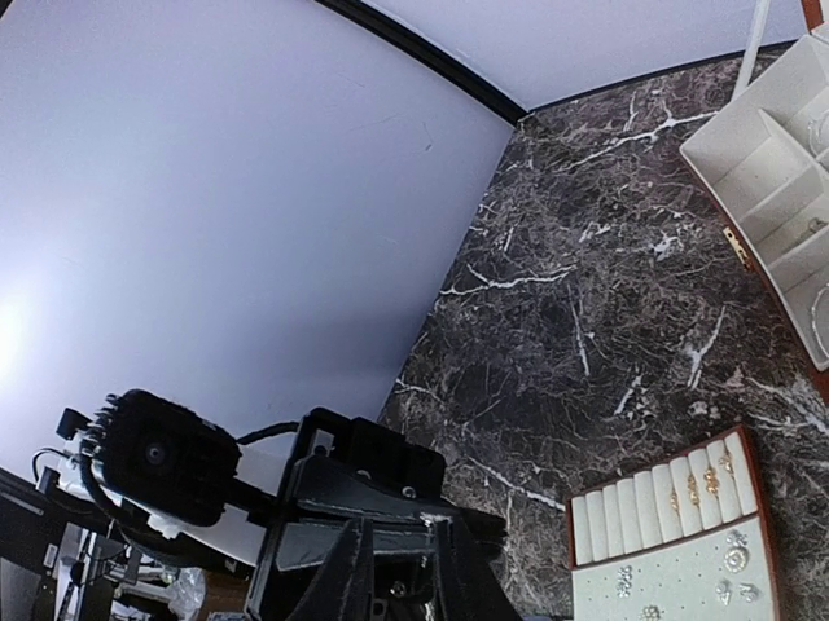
Tell me the distance between the camera and the tray at (621, 516). Answer in centimeters. A rough figure will do. Approx. 27 centimetres.
How far should you strafe to line up with the tray at (621, 516) in centimeters? A rough figure will do. Right: 16 centimetres.
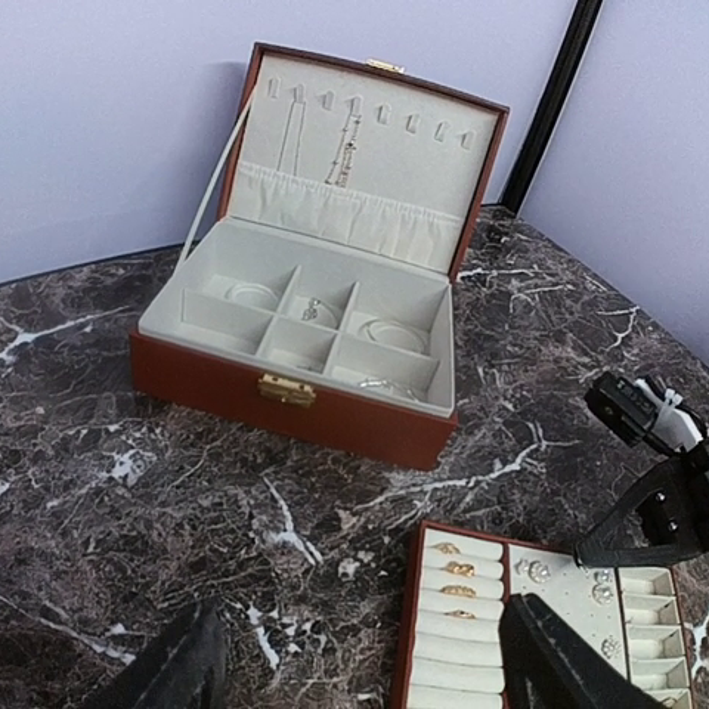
Tell me the distance between the camera and the jewelry box at (219, 381). Answer in centimeters. A rough figure will do. Approx. 34 centimetres.
How far should you strafe to line up with the jewelry box at (219, 381) in centimeters? A rough figure will do. Left: 9 centimetres.
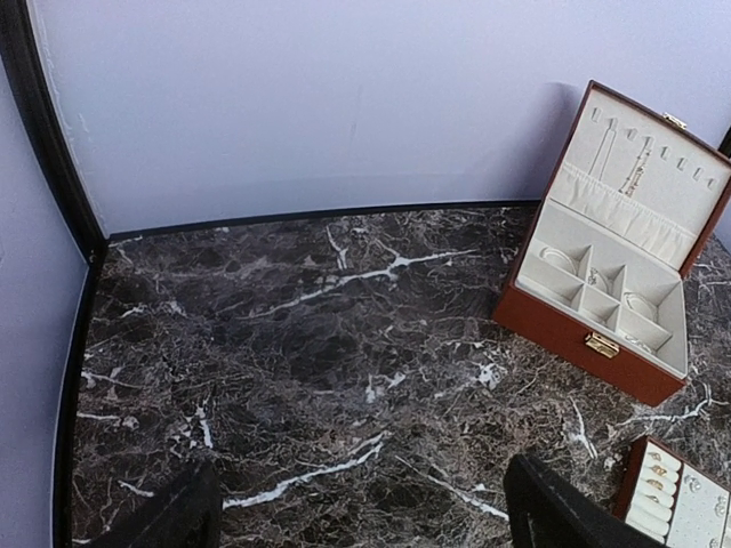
Tell me the distance between the camera and the red-brown jewelry box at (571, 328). Answer in centimeters. A rough figure will do. Approx. 35 centimetres.
How far should you strafe to line up with the red-brown jewelry box in centimeters? A rough figure will do. Right: 21 centimetres.
